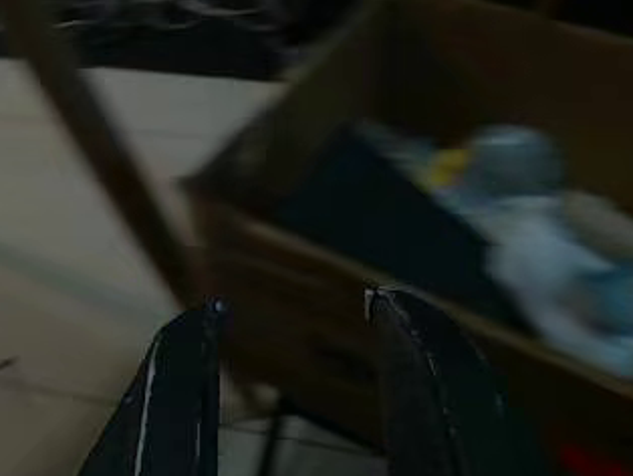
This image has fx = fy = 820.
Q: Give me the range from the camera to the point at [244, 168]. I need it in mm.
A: 545 mm
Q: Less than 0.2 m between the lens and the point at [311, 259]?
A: no
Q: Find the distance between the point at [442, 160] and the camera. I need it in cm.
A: 70.2 cm
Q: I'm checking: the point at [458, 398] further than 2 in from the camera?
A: yes
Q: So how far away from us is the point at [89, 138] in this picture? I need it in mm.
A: 695 mm
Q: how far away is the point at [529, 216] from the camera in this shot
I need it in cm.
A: 64.6 cm
